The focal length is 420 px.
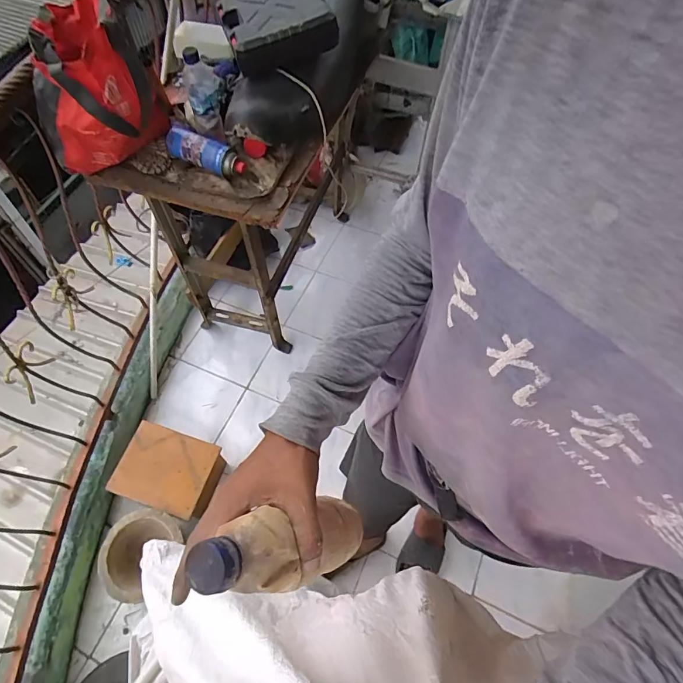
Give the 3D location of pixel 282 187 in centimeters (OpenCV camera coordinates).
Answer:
(-14.0, -35.1, 97.1)

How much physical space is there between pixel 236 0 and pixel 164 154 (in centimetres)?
43.9

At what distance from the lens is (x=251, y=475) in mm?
334

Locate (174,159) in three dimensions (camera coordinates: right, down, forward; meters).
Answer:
(-0.410, -0.441, 1.007)

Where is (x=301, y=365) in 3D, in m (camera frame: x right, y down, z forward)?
(-0.162, 0.094, 1.629)

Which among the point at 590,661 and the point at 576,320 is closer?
the point at 576,320

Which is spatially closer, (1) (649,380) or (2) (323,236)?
(1) (649,380)

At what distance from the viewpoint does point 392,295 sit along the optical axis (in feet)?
1.312

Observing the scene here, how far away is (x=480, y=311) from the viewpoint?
25.4 cm

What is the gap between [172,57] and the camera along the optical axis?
3.788 feet

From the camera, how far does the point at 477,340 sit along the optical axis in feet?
0.879

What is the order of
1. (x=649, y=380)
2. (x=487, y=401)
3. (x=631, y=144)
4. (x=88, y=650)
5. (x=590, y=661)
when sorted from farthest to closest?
(x=88, y=650), (x=590, y=661), (x=487, y=401), (x=649, y=380), (x=631, y=144)

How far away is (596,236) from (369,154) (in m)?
2.351

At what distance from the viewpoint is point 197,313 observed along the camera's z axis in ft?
5.300

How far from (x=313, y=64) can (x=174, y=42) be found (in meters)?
0.413

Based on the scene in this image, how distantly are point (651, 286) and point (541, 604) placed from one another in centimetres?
125.6

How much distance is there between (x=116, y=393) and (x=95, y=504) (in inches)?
13.66

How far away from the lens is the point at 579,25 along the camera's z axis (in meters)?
0.179

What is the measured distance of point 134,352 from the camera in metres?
1.393

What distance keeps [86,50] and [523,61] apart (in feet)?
2.910

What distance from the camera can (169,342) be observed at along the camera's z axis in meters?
1.522

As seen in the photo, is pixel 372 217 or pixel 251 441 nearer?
pixel 251 441

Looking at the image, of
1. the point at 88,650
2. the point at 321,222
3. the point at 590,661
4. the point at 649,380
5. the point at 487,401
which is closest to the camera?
the point at 649,380
